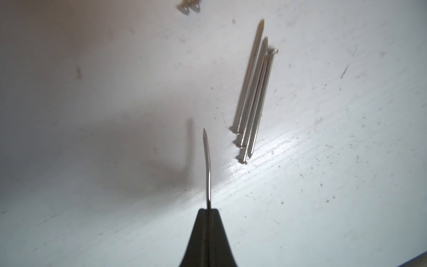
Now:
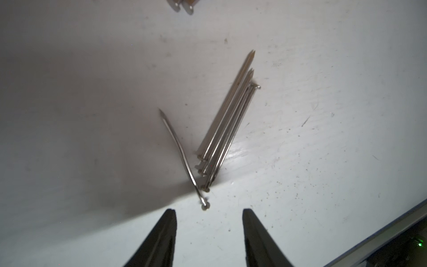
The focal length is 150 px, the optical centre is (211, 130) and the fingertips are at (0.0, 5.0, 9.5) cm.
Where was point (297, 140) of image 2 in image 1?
[340, 94]
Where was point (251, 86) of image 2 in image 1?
[268, 53]
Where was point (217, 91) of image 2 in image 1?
[236, 68]
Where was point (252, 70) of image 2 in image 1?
[266, 37]
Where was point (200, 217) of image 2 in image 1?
[248, 190]
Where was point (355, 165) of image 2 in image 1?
out of view
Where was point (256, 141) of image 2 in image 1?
[288, 106]
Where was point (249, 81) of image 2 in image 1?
[265, 49]
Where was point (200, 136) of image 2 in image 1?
[231, 113]
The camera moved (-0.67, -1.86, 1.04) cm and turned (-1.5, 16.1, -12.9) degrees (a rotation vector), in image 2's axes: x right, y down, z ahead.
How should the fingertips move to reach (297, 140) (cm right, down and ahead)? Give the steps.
Match in image 1: (340, 94)
Lens distortion: small, but non-square pixels can throw off triangulation
Depth ≈ 13.1 cm
Right of the camera = (x - centre x) × depth / focal length = (297 - 211) × 13.1 / 150 = 7.5 cm
Down from the camera = (y - centre y) × depth / focal length = (140 - 130) × 13.1 / 150 = 0.9 cm
Offset = (right, down, depth) - fingertips = (7.5, 0.9, 13.1) - (0.0, 5.0, 9.5) = (7.5, -4.1, 3.6) cm
Between the fingers? no
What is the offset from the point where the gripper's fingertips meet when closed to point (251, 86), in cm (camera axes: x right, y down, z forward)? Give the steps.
Match in image 1: (268, 53)
Lens distortion: small, but non-square pixels can throw off triangulation
Depth ≈ 10.4 cm
Right of the camera ≈ 2.8 cm
Down from the camera ≈ -2.9 cm
Offset = (right, down, depth) - fingertips = (2.8, -2.9, 10.4) - (0.0, 5.0, 9.5) = (2.8, -7.9, 0.9) cm
Between the fingers? no
